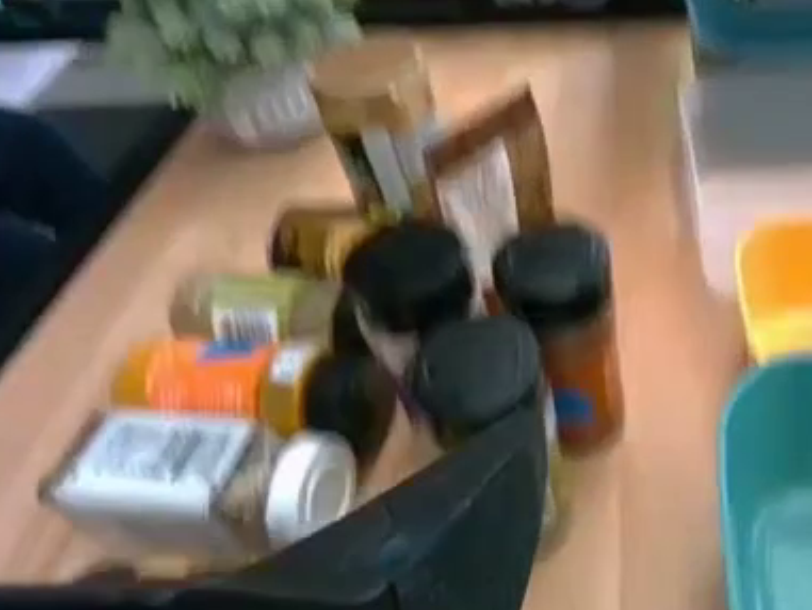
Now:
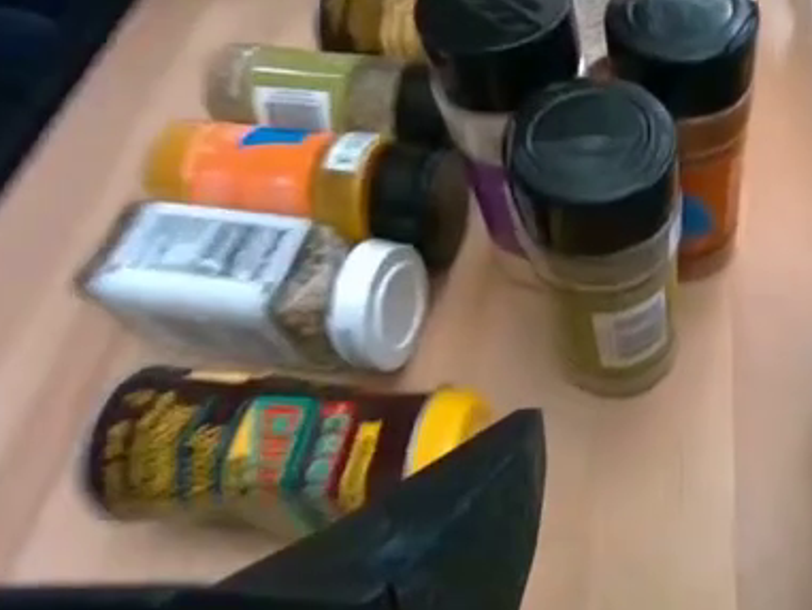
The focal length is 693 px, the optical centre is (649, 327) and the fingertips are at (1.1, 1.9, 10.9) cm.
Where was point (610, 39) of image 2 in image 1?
[496, 279]
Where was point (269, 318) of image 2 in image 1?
[212, 513]
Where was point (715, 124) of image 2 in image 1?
[584, 333]
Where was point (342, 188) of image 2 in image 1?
[283, 391]
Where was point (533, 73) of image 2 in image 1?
[435, 310]
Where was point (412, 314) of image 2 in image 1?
[341, 496]
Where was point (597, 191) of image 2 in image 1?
[474, 407]
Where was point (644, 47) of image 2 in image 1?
[520, 290]
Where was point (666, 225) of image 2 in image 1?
[535, 424]
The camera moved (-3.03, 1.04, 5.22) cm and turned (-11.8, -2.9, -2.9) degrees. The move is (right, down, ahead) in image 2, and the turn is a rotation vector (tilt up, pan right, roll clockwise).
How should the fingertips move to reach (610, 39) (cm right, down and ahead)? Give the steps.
Same point in image 1: (496, 279)
Lens distortion: small
With the camera's turn undone = (496, 279) rotated by (11.8, 2.9, 2.9) degrees = (534, 126)
Disparity in y = 126 - 39 = 87 px
Pixels from centre = 126 - 327 = -201 px
Depth = (focal length * move down - pixels from centre * move ahead) / disparity = (693 * 1.04 - (-201) * 5.22) / 87 = (720.72 - (-1049.22)) / 87 = 1769.94 / 87 = 20.3 cm
Right of the camera = (x - centre x) * depth / focal length = (610 - 649) * 20.3 / 693 = -1.1 cm
Down from the camera = (y - centre y) * depth / focal length = (39 - 327) * 20.3 / 693 = -8.4 cm
Offset = (right, down, depth) - fingertips = (-1.1, -8.4, 20.3) - (1.1, 1.9, 10.9) = (-2.2, -10.3, 9.4) cm
Would closing now pinch that exact spot? no
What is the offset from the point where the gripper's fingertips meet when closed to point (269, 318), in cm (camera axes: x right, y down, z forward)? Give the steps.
Same point in image 1: (212, 513)
Lens distortion: small, but the shift is too small to rely on once the turn is undone
Depth by eye ≈ 22.8 cm
Right of the camera = (x - centre x) * depth / focal length = (269 - 649) * 22.8 / 693 = -12.5 cm
Down from the camera = (y - centre y) * depth / focal length = (318 - 327) * 22.8 / 693 = -0.3 cm
Offset = (right, down, depth) - fingertips = (-12.5, -0.3, 22.8) - (1.1, 1.9, 10.9) = (-13.6, -2.2, 11.9) cm
Would closing now pinch that exact spot? no
